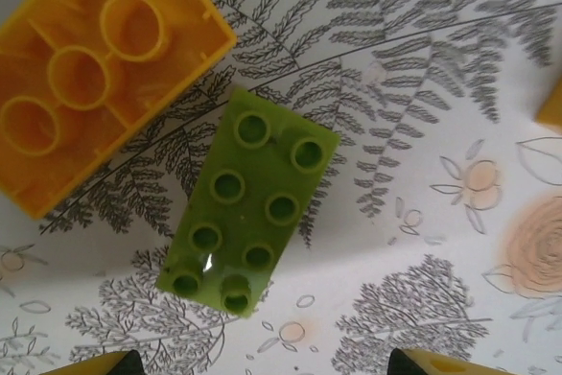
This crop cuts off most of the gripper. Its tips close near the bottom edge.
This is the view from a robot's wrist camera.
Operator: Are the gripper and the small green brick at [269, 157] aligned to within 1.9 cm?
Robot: No
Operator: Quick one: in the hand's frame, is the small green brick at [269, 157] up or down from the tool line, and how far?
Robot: Up 1.8 in
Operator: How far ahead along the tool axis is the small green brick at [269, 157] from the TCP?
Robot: 1.1 in
